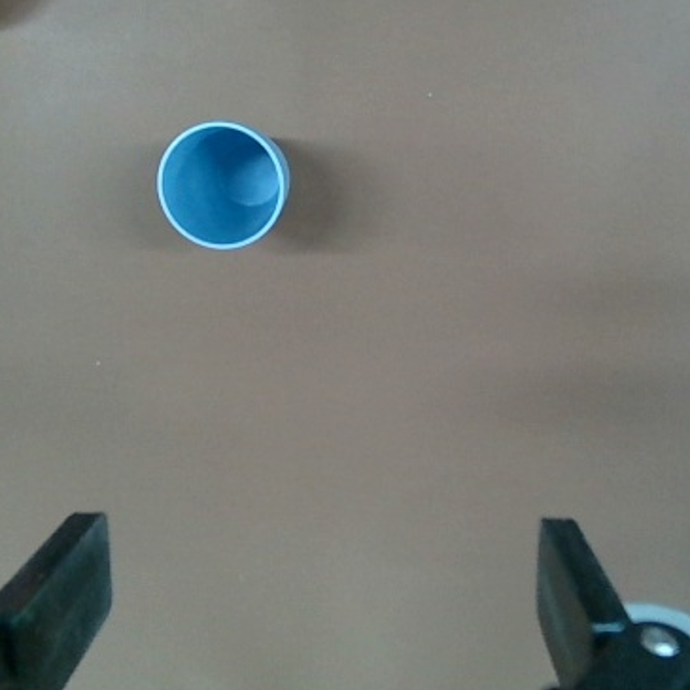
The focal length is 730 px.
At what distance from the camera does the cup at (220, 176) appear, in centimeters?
55.0 cm.
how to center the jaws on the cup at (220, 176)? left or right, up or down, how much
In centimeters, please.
10.5 cm to the left; 8.4 cm up.
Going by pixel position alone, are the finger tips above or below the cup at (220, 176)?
Below.
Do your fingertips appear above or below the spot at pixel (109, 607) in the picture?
Above.
